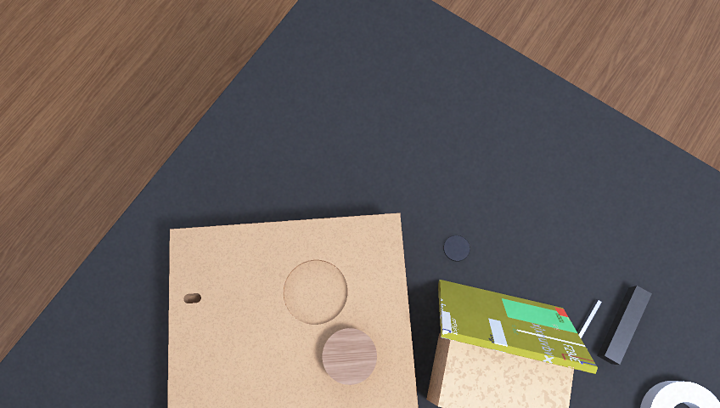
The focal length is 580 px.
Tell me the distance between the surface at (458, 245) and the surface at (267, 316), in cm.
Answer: 19.1 cm.
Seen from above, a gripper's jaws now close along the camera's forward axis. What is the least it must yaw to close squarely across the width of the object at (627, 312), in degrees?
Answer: 60 deg.
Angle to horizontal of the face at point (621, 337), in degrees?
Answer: 0 deg.
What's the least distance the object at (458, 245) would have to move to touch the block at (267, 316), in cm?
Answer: 4.3 cm.
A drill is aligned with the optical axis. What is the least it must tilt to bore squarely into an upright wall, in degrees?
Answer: 75 deg.
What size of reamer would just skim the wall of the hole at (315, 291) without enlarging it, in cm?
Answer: 5.5 cm.
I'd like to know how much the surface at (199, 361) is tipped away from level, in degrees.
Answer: 0 deg.
